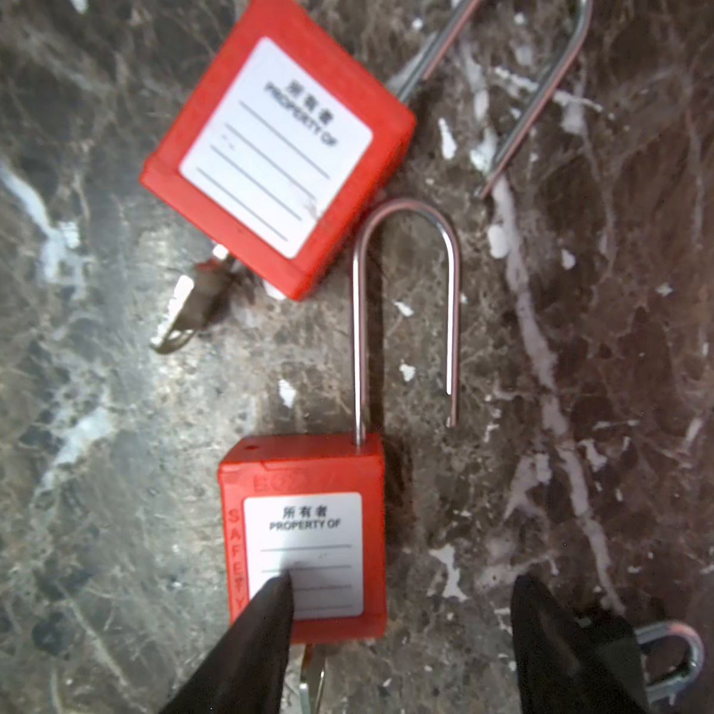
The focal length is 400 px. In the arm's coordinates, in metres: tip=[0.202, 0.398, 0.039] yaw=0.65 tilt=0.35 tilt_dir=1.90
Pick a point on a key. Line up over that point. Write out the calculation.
Key: at (314, 680)
Spot straight below the gripper: (393, 583)
Offset right in the picture ≈ -0.022 m
Offset up in the picture ≈ -0.035 m
Picture right, in the arm's axes = (cos(yaw), sin(yaw)) = (cos(0.65), sin(0.65)) = (0.796, 0.605)
Picture up, in the arm's axes = (-sin(yaw), cos(yaw)) = (-0.605, 0.796)
Move = offset right × picture right + offset up × picture up = -0.022 × (0.796, 0.605) + (-0.035) × (-0.605, 0.796) = (0.004, -0.041) m
Goal = tip + move = (0.202, 0.398) + (0.004, -0.041) = (0.206, 0.357) m
Distance to move = √(0.004² + (-0.041)²) = 0.041 m
Already lined up (within 0.02 m)? 0.041 ≥ 0.02, so no
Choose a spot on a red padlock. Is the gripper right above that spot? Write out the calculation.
Red padlock: at (307, 537)
Spot straight below the gripper: (393, 583)
Offset right in the picture ≈ -0.020 m
Offset up in the picture ≈ 0.013 m
Picture right, in the arm's axes = (cos(yaw), sin(yaw)) = (cos(0.65), sin(0.65)) = (0.796, 0.605)
Picture up, in the arm's axes = (-sin(yaw), cos(yaw)) = (-0.605, 0.796)
Move = offset right × picture right + offset up × picture up = -0.020 × (0.796, 0.605) + 0.013 × (-0.605, 0.796) = (-0.024, -0.002) m
Goal = tip + move = (0.202, 0.398) + (-0.024, -0.002) = (0.178, 0.396) m
Distance to move = √((-0.024)² + (-0.002)²) = 0.024 m
Lined up (within 0.02 m)? 0.024 ≥ 0.02, so no
